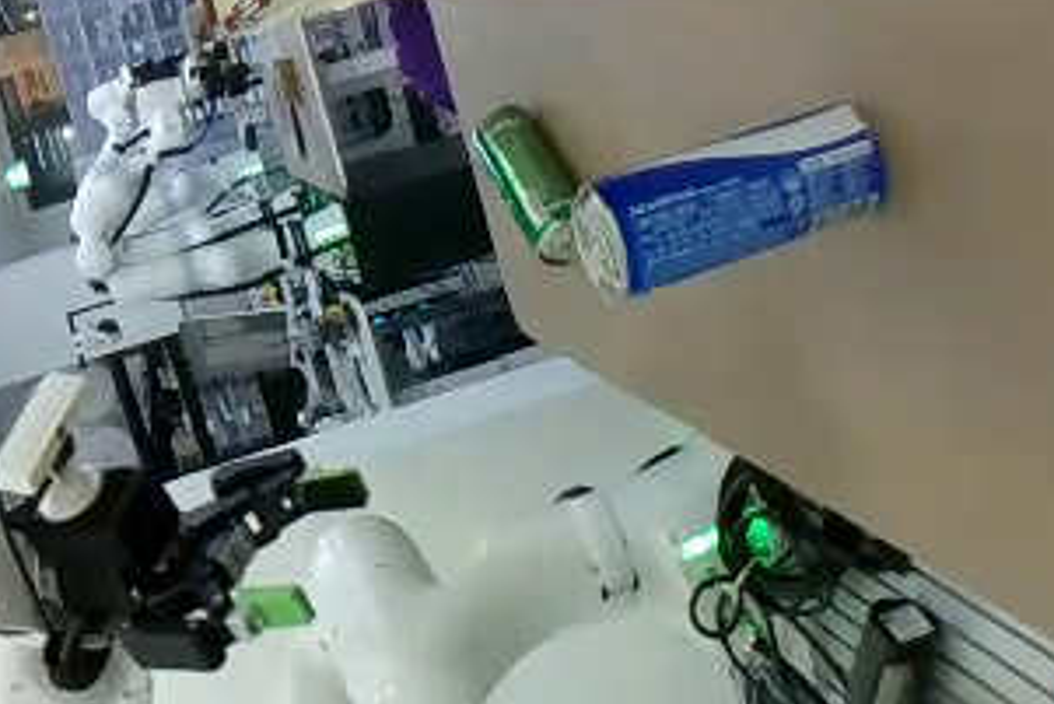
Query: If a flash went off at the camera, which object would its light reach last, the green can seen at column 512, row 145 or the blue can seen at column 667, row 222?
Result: The green can.
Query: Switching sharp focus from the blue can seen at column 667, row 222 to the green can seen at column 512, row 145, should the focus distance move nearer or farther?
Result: Farther.
